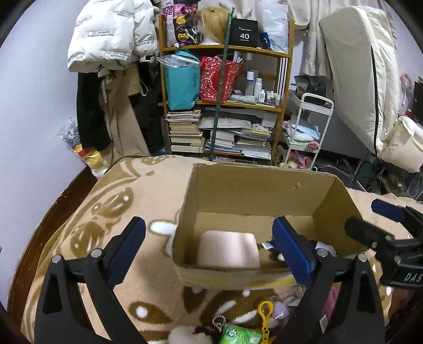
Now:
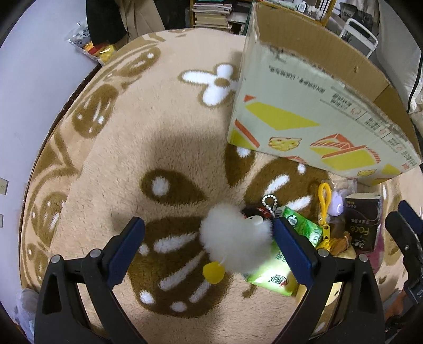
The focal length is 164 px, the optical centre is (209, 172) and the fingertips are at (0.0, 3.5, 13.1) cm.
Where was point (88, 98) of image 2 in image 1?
[81, 230]
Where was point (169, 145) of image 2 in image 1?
[145, 286]
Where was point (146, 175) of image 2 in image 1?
[131, 304]
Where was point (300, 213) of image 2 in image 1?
[243, 325]
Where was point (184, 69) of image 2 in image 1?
[152, 219]
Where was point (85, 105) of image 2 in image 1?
[80, 237]
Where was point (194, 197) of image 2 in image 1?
[164, 320]
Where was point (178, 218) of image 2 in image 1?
[155, 331]
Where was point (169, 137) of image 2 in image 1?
[144, 279]
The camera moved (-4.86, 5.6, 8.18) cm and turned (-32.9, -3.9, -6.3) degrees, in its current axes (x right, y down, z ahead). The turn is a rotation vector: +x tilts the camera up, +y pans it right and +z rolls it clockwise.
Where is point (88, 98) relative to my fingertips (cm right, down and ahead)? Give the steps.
In image 1: (81, 230)
Lens distortion: too large to triangulate
Depth by eye ≈ 18.6 cm
Right of the camera ≈ -19.2 cm
Down from the camera ≈ -11.7 cm
From the fingertips = (right, down, depth) − fingertips = (-19.2, -11.7, 18.6) − (0.0, 3.5, 13.1) = (-19.2, -15.2, 5.5) cm
If I closed now, would that point be between the fingertips? no
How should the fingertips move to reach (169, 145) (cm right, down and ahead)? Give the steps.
In image 1: (145, 286)
Lens distortion: too large to triangulate
Depth by eye ≈ 16.2 cm
Right of the camera ≈ -4.1 cm
Down from the camera ≈ -2.8 cm
From the fingertips = (right, down, depth) − fingertips = (-4.1, -2.8, 16.2) − (0.0, 3.5, 13.1) = (-4.1, -6.3, 3.1) cm
If I closed now, would that point be between the fingertips? no
